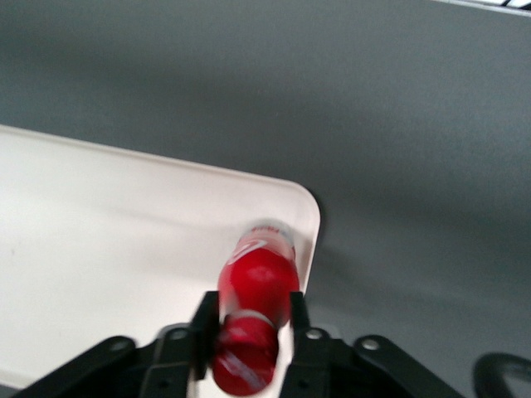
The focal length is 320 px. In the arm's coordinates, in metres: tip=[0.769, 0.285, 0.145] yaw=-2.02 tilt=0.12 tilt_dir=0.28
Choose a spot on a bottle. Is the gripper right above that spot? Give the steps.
Bottle: pixel (259, 277)
Spot straight below the gripper: (249, 309)
Error right in the picture ≈ 0.002 m
Error up in the picture ≈ 0.009 m
Picture right, in the arm's axes = (cos(yaw), sin(yaw)) = (cos(-2.02), sin(-2.02)) = (-0.434, -0.901)
Picture up, in the arm's axes = (-sin(yaw), cos(yaw)) = (0.901, -0.434)
Move = error right · picture right + error up · picture up = 0.002 · (-0.434, -0.901) + 0.009 · (0.901, -0.434) = (0.007, -0.006) m
Target = tip + move = (0.769, 0.285) + (0.007, -0.006) = (0.776, 0.279) m
Distance to move = √(0.007² + (-0.006)²) = 0.009 m
Lined up (within 0.02 m)? 0.009 < 0.02, so yes
